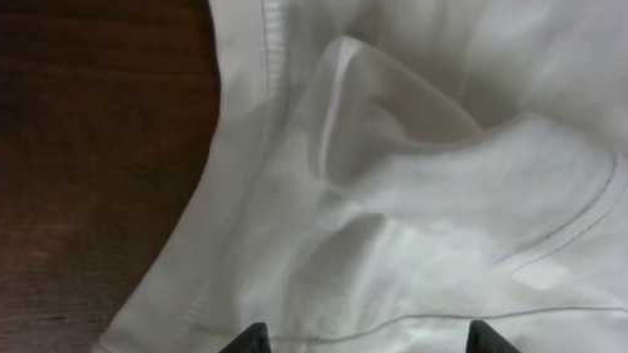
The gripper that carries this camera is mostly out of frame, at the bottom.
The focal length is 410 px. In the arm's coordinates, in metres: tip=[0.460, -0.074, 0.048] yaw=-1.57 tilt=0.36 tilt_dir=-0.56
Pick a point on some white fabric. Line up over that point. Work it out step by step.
White fabric: at (397, 218)
Spot straight below the gripper: (342, 274)
Offset right in the image ≈ 0.019 m
Offset up in the image ≈ 0.020 m
Image right, in the arm's axes = (cos(yaw), sin(yaw)) = (cos(-1.57), sin(-1.57)) = (0.001, -1.000)
Image up, in the arm's axes = (-sin(yaw), cos(yaw)) = (1.000, 0.001)
Move = offset right × image right + offset up × image up = 0.019 × (0.001, -1.000) + 0.020 × (1.000, 0.001) = (0.020, -0.019) m
Goal = tip + move = (0.460, -0.074) + (0.020, -0.019) = (0.480, -0.093) m
Length of the move = √(0.020² + (-0.019)²) = 0.028 m
Lined up to begin with (within 0.02 m)? 0.028 ≥ 0.02, so no
